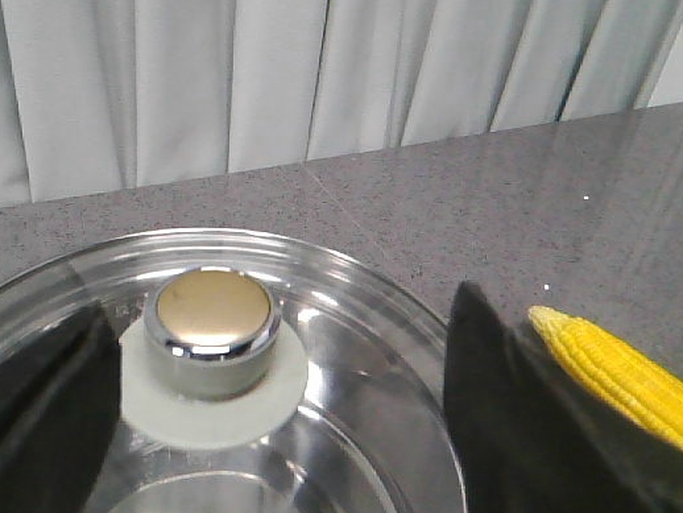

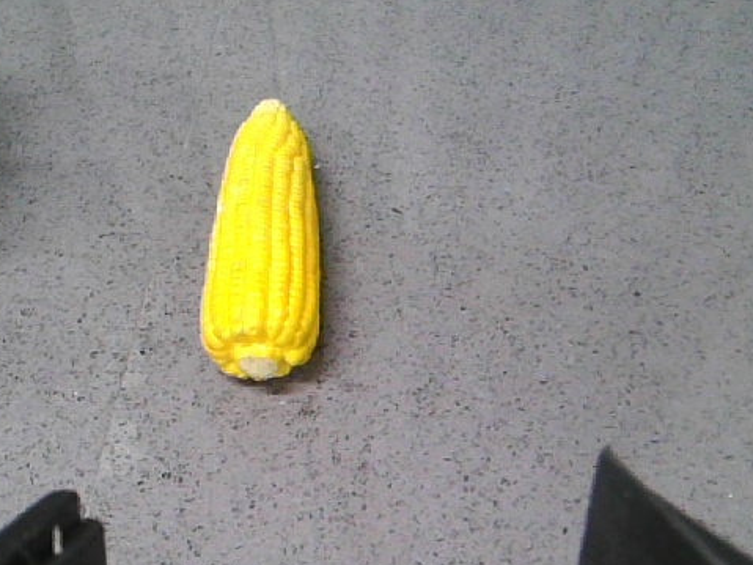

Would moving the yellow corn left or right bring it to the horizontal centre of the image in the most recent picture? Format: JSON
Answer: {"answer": "right"}
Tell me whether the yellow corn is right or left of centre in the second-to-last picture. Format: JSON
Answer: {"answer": "right"}
